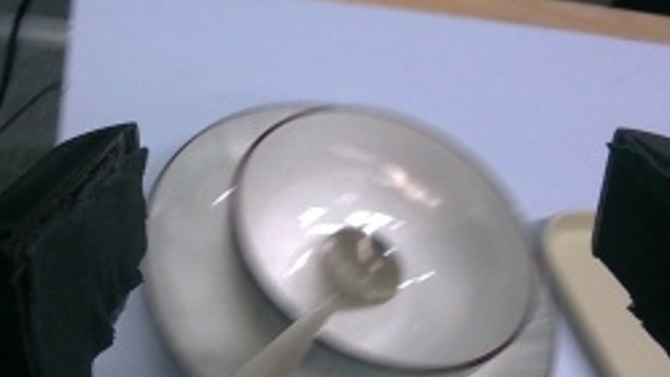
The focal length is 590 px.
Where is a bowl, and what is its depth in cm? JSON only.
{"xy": [351, 165], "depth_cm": 24.8}
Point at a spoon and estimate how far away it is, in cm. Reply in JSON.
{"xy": [359, 259], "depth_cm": 23.0}
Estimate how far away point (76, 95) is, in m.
0.31
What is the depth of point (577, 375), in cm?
26.9
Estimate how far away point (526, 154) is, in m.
0.38
